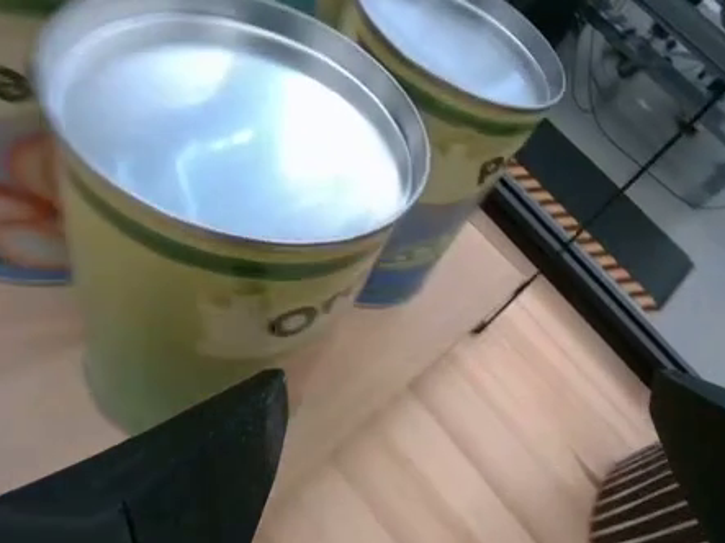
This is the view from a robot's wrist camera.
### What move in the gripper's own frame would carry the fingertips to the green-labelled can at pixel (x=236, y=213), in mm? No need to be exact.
left 45, up 37, back 1

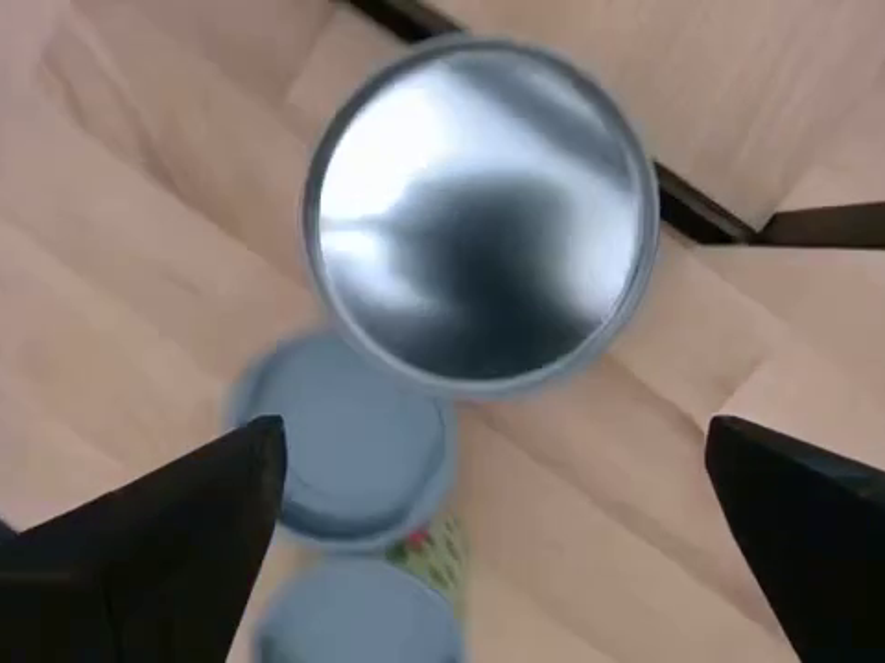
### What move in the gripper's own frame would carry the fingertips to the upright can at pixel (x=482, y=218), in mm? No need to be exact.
left 4, up 36, forward 23

